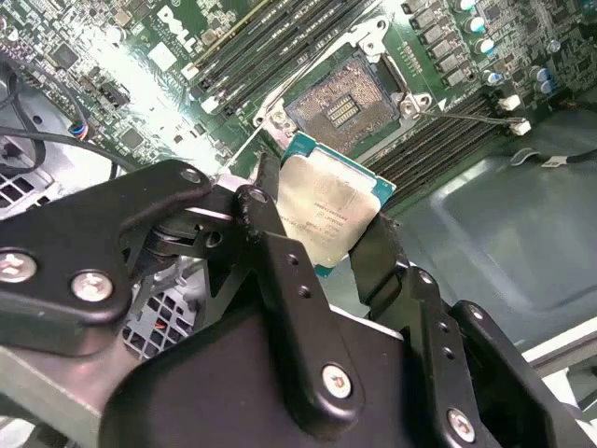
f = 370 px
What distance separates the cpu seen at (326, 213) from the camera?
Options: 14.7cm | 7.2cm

14.7cm

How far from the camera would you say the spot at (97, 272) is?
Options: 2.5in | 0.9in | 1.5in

2.5in

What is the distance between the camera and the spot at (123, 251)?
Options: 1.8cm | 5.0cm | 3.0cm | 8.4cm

8.4cm

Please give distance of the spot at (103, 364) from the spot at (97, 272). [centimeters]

1.5cm

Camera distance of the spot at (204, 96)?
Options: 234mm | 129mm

234mm

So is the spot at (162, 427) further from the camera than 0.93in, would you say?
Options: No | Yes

Yes

